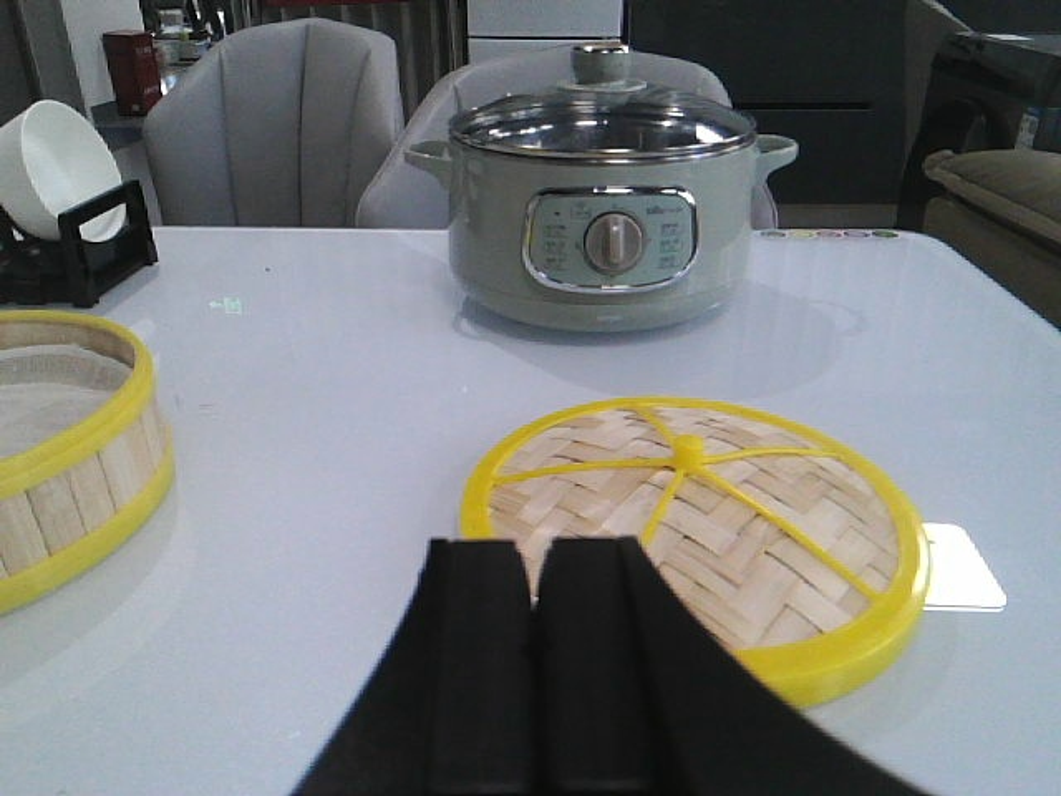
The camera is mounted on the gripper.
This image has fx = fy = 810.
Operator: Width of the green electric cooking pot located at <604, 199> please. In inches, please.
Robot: About 10.0 inches.
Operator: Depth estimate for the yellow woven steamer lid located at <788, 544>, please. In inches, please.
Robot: About 13.9 inches.
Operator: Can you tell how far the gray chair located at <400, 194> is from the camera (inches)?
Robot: About 37.6 inches.
